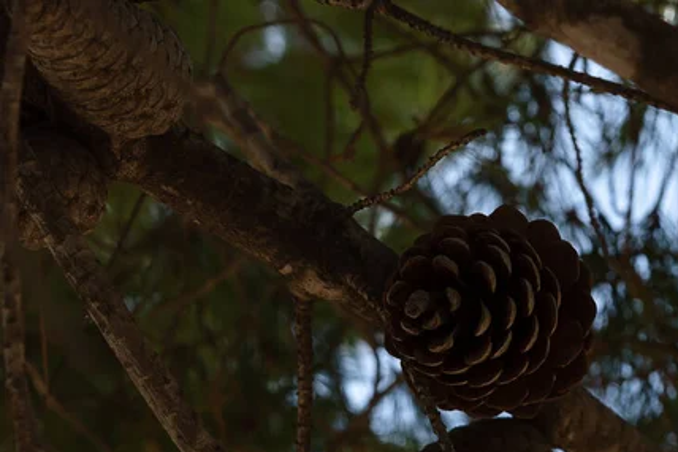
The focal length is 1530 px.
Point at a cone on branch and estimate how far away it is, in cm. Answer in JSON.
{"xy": [491, 313], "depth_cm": 51.5}
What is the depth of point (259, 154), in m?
0.609
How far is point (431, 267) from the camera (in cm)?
50.8
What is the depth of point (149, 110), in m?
0.475
